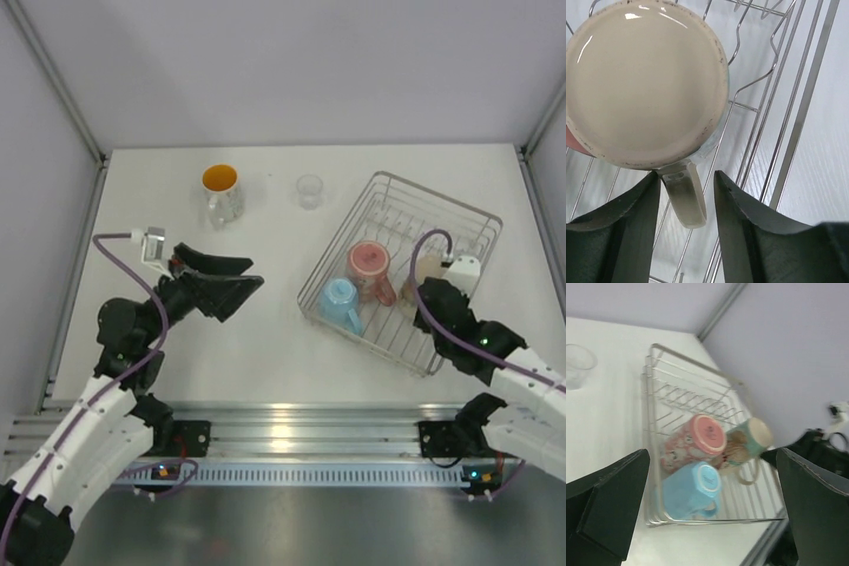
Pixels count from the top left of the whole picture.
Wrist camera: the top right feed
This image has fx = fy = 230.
For the log: distance between the cream patterned mug located at (642,82) and the surface at (684,76), in cm? Digits only. -> 1.9
For the log: distance between the surface at (569,179) and the surface at (801,133), in cm? Digits only. -> 26.5
For the log: distance between the surface at (654,232) and the surface at (636,260), in cm? Digits only. -> 4.6
For the log: distance between the surface at (846,129) and the surface at (796,170), in cm? Digits only. -> 7.3
which one is more distant the cream patterned mug located at (642,82) or the surface at (846,129) -> surface at (846,129)
